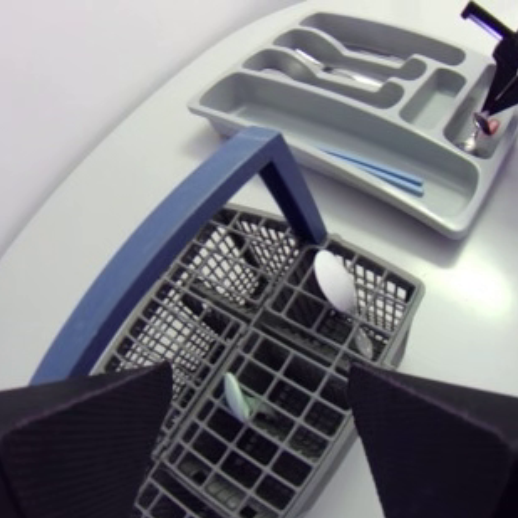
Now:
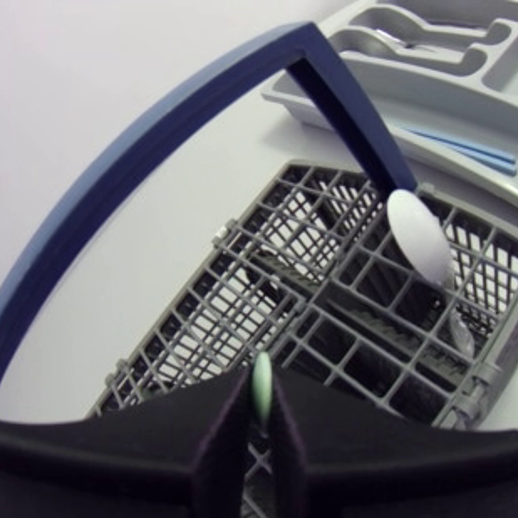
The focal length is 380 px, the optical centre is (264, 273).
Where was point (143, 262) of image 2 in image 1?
[66, 267]
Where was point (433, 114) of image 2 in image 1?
[349, 137]
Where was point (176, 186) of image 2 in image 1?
[94, 190]
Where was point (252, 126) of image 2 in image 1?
[171, 132]
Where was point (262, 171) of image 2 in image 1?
hidden
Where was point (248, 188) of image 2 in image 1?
hidden
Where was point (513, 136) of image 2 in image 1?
[421, 162]
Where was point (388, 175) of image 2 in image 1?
moved
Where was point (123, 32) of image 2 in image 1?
[50, 29]
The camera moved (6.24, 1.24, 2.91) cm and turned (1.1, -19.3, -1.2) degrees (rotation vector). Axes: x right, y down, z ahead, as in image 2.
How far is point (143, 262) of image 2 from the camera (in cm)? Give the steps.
Match in image 1: (66, 267)
Lens distortion: too large to triangulate
Estimated depth: about 47.6 cm
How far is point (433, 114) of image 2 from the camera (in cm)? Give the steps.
Match in image 1: (349, 137)
Lens distortion: too large to triangulate
Estimated depth: about 32.4 cm
